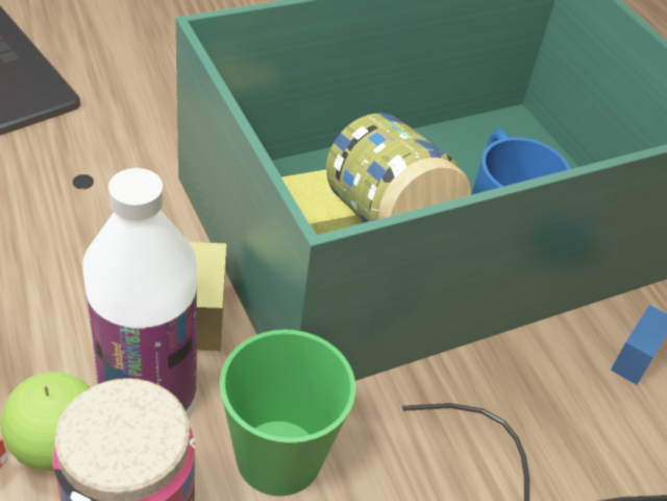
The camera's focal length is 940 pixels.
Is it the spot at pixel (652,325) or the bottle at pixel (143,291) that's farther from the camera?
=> The spot at pixel (652,325).
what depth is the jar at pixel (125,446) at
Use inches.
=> 19.6 inches.
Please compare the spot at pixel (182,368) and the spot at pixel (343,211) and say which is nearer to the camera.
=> The spot at pixel (182,368).
